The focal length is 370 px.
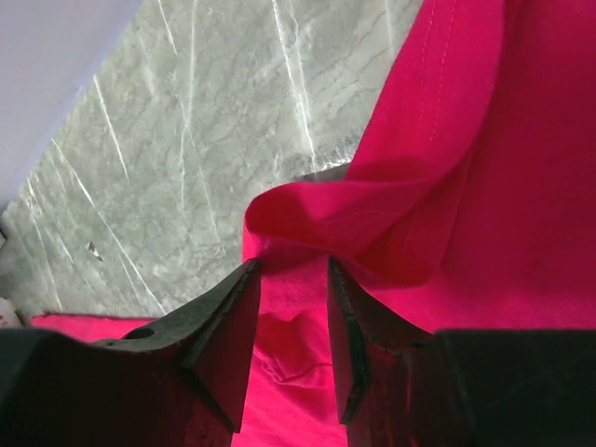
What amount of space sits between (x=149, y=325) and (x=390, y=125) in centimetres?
9.6

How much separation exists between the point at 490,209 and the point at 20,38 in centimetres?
22.0

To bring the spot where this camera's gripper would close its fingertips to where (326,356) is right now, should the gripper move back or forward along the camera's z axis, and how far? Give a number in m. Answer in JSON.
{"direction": "forward", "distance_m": 0.038}

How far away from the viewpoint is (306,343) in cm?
19.1

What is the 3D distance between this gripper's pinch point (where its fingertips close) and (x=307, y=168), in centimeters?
4.4

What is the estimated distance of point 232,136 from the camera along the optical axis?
178 mm

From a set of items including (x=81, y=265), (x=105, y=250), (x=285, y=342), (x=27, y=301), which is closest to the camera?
(x=285, y=342)

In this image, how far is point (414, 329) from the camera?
0.262 feet

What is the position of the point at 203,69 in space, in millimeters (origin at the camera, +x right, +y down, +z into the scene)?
(-48, -72, 173)

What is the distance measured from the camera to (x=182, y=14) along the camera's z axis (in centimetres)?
16.7

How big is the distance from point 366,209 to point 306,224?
2.5cm

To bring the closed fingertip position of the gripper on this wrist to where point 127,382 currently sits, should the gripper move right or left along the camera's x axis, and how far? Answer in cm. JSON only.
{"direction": "left", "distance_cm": 1.9}

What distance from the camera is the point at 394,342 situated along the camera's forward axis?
0.069 m

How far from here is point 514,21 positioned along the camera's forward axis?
0.100 meters

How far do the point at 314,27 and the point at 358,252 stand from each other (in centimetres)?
8.7

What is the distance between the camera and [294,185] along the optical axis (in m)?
0.150

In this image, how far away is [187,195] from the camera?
0.213 meters

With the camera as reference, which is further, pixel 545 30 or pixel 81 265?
pixel 81 265

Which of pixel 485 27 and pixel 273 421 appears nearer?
pixel 485 27

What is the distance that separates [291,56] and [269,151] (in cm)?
4.2

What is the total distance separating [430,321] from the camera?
14.7 centimetres

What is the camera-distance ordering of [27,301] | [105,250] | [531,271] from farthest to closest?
[27,301] > [105,250] > [531,271]

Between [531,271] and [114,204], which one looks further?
[114,204]

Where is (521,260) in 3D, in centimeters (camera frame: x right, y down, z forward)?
(7.2, 1.3, 12.1)

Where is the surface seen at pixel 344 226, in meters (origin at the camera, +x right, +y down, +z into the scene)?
(0.015, 0.002, 0.139)

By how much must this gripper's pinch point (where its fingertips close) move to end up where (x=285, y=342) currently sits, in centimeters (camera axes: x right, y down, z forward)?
(-0.5, 4.5, 4.2)
